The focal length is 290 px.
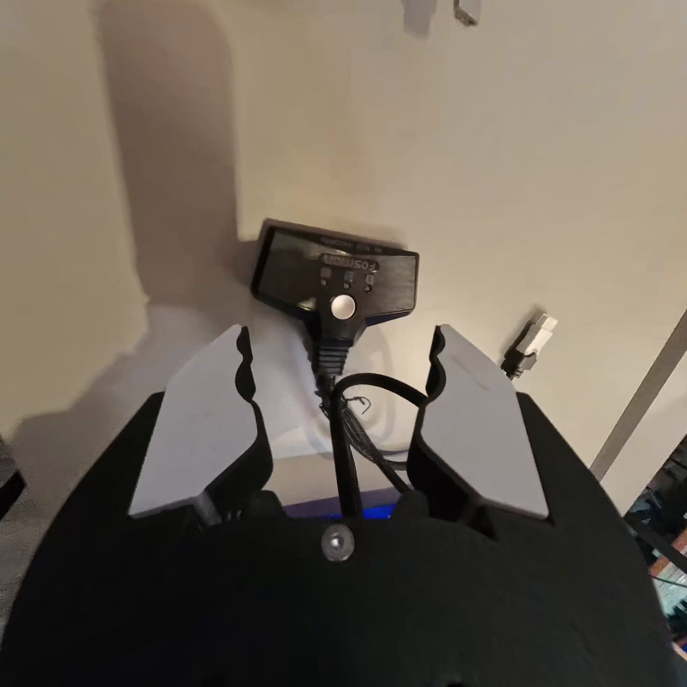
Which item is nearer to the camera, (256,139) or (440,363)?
(440,363)

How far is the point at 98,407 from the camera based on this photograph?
172 millimetres

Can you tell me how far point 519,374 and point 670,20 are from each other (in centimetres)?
23.3

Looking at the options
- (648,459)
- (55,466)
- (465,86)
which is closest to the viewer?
(465,86)

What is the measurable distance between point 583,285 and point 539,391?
0.108 m

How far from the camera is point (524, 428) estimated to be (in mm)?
75

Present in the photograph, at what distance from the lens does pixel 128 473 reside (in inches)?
2.56

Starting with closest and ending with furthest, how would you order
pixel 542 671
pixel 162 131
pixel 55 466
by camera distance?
1. pixel 542 671
2. pixel 162 131
3. pixel 55 466

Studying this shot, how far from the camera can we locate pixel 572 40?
15.9 cm

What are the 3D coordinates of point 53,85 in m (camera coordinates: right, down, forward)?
(-0.114, -0.102, 0.114)

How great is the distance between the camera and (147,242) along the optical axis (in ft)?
0.474

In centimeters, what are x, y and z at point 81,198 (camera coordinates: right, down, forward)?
(-11.8, -6.6, 13.0)

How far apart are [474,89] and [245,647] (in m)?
0.230

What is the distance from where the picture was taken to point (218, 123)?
0.133m

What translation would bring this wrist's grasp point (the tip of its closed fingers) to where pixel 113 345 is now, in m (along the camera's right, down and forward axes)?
(-0.127, 0.009, 0.016)

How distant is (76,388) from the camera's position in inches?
6.45

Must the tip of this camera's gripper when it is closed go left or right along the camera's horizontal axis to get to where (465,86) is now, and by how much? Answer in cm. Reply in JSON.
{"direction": "right", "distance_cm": 6.6}

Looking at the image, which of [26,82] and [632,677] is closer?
[632,677]

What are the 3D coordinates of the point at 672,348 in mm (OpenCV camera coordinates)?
(369, 6, 323)

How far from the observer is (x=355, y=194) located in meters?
0.163

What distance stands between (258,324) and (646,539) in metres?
0.769

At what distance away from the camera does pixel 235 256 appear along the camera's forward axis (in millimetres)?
159

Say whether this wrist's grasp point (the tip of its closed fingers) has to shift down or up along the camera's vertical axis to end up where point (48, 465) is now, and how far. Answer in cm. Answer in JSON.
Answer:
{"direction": "down", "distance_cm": 8.4}

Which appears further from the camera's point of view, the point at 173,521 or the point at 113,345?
the point at 113,345

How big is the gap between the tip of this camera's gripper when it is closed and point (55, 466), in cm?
20.2

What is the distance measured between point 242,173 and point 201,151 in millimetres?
19

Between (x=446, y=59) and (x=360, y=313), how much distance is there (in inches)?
5.35
